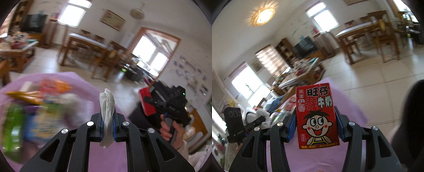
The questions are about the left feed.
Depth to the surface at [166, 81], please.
about 1934 millimetres

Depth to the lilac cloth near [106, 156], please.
about 199 millimetres

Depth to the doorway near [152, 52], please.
about 4030 millimetres

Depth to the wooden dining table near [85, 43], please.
about 1680 millimetres

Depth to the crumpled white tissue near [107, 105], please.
about 99 millimetres

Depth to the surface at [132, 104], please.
about 2069 millimetres

